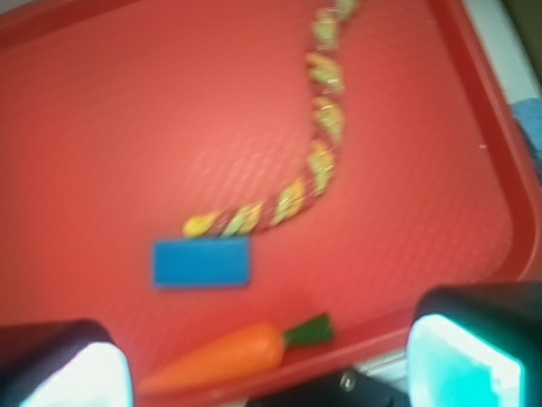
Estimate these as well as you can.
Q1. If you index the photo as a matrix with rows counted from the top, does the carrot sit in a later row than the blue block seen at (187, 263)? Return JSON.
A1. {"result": "yes"}

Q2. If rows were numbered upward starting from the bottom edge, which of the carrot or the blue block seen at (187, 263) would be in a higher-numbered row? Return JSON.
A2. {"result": "the blue block"}

